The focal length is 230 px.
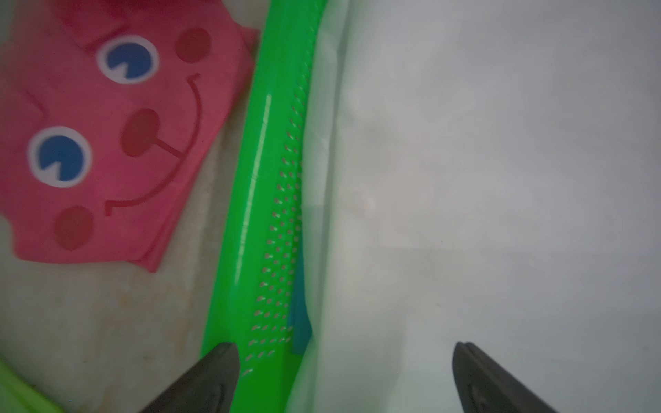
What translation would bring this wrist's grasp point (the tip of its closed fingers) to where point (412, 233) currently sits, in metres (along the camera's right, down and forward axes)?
(0.053, -0.039, 0.069)

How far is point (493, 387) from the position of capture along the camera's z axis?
6.8cm

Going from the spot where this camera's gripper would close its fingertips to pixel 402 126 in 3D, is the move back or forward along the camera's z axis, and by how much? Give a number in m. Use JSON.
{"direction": "forward", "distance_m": 0.069}

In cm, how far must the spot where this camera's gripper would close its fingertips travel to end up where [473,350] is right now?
5.1

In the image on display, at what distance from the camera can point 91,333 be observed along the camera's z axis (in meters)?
0.196

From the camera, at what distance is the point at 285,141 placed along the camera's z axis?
0.435 feet

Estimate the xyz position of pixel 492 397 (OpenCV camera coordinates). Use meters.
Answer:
(0.046, 0.050, 0.068)

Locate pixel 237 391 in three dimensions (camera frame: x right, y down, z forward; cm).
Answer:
(-4.8, 7.9, 11.1)

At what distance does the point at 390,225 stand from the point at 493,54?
155mm

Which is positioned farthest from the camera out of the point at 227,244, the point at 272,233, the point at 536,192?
the point at 536,192

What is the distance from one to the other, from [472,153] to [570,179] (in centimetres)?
7.7

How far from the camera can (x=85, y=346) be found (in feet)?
0.640

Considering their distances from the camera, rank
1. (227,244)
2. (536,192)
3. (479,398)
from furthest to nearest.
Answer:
(536,192)
(227,244)
(479,398)

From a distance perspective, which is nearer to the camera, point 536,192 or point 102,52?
point 536,192

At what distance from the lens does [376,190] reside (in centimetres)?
15.8

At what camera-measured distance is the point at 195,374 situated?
0.072 meters

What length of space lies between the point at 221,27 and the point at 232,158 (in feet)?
0.362

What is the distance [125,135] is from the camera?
0.195 m

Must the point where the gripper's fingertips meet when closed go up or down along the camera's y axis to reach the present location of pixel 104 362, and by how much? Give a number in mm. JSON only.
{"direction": "down", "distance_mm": 65}

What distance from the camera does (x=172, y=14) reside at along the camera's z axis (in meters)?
0.206

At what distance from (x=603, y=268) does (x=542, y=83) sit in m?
0.139

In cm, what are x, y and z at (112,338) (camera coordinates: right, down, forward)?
(-19.1, 9.7, 19.5)

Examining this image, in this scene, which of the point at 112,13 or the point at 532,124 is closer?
the point at 532,124

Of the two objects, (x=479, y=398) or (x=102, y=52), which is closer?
(x=479, y=398)

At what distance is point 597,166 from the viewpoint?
0.578ft

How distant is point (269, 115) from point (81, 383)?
26.5 centimetres

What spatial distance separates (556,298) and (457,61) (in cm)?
17.8
